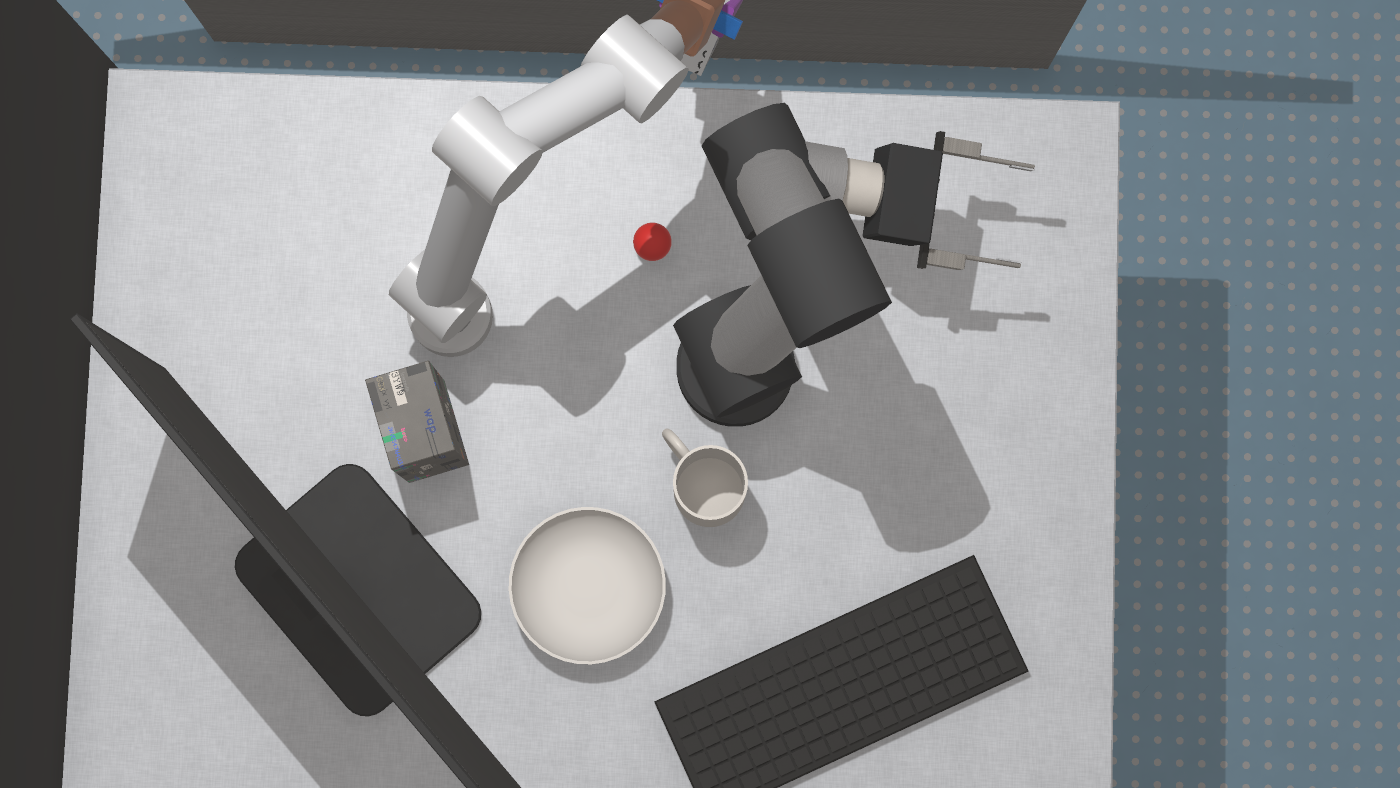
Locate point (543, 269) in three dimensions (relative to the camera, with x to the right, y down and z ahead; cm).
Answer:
(-16.2, -12.9, 249.8)

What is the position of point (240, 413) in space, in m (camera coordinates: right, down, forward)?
(-0.473, 0.020, 2.478)

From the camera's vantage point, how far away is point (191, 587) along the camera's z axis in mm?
2456

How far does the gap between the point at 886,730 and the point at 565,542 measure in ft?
1.236

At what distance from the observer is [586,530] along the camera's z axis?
2.451 meters

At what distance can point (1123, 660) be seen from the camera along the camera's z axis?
3.052 meters

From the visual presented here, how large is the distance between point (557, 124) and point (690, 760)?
27.65 inches

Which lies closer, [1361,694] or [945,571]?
[945,571]

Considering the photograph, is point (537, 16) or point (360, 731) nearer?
point (360, 731)

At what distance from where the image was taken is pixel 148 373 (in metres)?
2.179

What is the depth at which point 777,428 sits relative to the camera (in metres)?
2.478

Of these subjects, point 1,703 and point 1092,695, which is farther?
point 1092,695

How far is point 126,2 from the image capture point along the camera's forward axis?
315.4 cm

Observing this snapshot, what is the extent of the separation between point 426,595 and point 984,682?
1.878 ft

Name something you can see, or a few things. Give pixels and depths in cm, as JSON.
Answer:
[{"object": "monitor", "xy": [359, 555], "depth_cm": 245.0}, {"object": "box", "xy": [417, 422], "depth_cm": 232.3}]

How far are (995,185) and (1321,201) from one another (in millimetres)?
793

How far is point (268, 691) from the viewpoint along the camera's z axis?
2.443m

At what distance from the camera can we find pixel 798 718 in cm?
242.5
